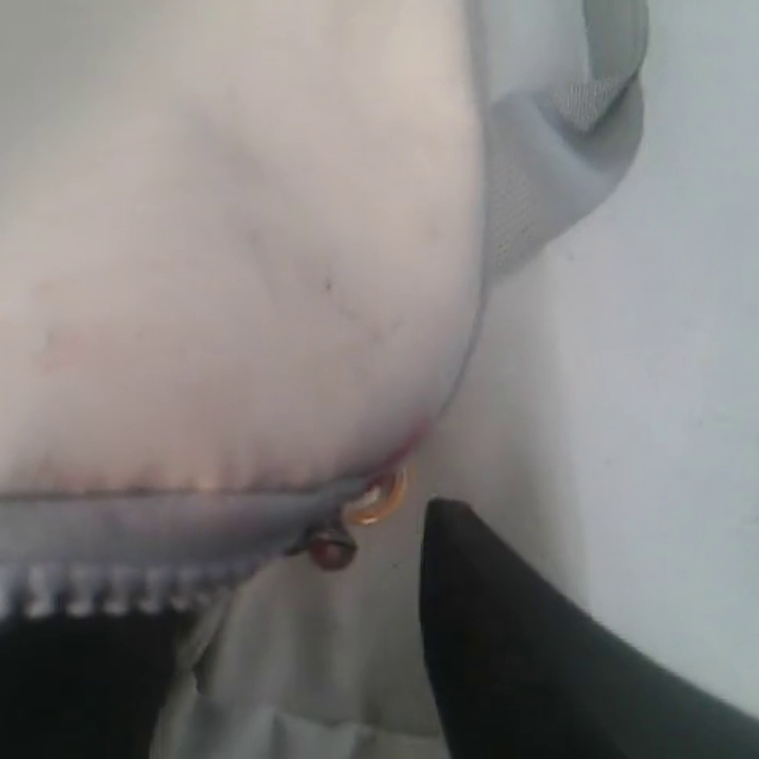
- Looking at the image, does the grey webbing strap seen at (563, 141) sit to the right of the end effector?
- yes
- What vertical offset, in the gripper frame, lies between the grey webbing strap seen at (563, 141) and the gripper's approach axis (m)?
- up by 0.048 meters
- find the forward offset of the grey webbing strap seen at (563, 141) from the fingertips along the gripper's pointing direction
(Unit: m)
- 0.128 meters
